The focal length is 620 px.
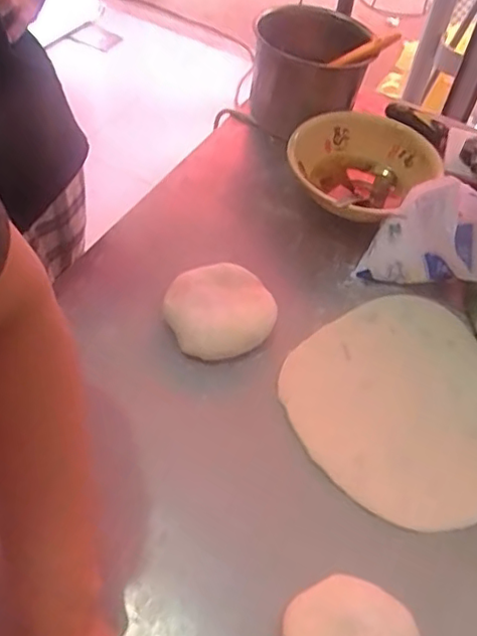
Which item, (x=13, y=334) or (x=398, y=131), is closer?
(x=13, y=334)

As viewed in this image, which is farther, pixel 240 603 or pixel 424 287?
pixel 424 287

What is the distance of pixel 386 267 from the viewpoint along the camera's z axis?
0.64 m

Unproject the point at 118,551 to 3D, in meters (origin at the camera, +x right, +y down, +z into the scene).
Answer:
(-0.089, 0.172, 0.465)

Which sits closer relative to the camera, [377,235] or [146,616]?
[146,616]

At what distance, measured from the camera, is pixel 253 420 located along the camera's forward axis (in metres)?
0.61

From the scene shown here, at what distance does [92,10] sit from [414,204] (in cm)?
232.1

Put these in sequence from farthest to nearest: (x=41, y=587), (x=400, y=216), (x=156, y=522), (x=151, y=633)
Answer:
1. (x=400, y=216)
2. (x=156, y=522)
3. (x=151, y=633)
4. (x=41, y=587)

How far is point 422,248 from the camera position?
2.028 feet

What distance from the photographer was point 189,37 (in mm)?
2408

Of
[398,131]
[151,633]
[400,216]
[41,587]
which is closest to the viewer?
[41,587]

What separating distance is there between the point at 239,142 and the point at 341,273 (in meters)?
0.23

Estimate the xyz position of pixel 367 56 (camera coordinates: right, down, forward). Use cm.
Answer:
(15.3, -30.9, 71.6)

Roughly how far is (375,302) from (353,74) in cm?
31.6

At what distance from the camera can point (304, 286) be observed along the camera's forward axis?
67.8 centimetres

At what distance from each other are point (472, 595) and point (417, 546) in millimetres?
49

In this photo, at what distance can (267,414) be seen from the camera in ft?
2.02

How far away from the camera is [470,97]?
1031 mm

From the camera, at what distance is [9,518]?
38.1 centimetres

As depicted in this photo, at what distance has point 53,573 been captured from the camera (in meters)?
0.37

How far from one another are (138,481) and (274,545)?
11.7 centimetres

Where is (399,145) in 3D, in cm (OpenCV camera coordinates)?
(19.0, -20.5, 72.3)
